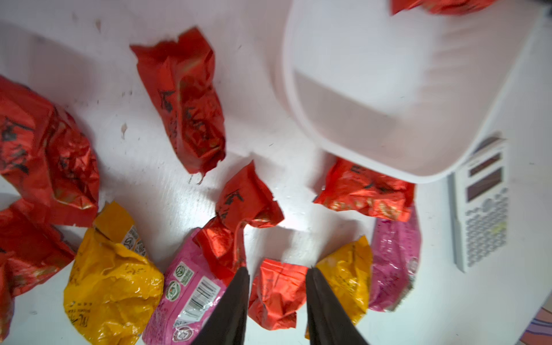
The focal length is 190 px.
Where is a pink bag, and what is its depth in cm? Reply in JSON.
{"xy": [192, 291], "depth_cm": 14.9}
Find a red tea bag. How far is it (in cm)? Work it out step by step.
Position in the image: (279, 290)
Edge pixels: (271, 330), (285, 263)
Span in the image = √((285 - 271)² + (330 - 263)²) = 68 px
True span ≈ 6.5 cm
Distance from the camera = focal length · true span / span in the image = 190 · 6.5 / 68 = 18.2 cm
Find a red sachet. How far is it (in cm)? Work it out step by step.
Position in the image: (49, 164)
Edge pixels: (49, 101), (49, 223)
Span in the image = 223 - 101 = 122 px
True span ≈ 7.7 cm
Distance from the camera = focal length · true span / span in the image = 190 · 7.7 / 122 = 12.0 cm
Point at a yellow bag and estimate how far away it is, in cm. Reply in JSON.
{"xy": [113, 290], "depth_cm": 13.6}
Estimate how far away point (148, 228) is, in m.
0.166
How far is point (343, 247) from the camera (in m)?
0.208
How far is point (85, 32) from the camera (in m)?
0.123
